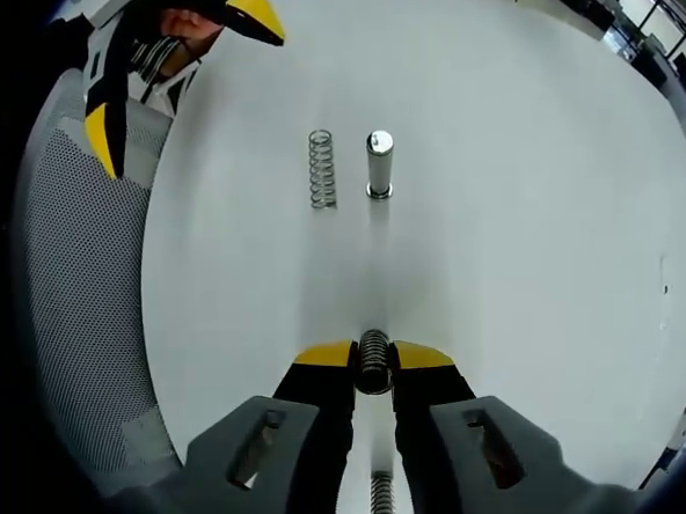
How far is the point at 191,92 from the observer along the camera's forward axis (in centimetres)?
20.1

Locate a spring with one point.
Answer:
[376,361]

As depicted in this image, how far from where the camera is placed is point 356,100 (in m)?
0.166

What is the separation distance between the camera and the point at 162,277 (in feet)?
0.537

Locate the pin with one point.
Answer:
(379, 164)

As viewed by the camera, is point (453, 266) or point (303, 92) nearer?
point (453, 266)

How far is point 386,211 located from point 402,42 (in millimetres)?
195

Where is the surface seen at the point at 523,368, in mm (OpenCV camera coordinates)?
(118, 78, 120)

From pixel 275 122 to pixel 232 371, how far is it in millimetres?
189

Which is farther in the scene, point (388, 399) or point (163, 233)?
point (163, 233)

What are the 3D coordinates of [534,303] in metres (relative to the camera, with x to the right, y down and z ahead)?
(0.127, 0.034, 0.126)

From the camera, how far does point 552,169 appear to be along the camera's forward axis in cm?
13.9

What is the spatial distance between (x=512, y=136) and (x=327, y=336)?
206 millimetres

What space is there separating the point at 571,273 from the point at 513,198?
0.077 metres

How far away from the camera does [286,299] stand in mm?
147

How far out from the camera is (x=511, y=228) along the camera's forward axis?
137mm

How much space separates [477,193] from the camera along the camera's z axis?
143 mm

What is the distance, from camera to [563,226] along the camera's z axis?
0.131 meters
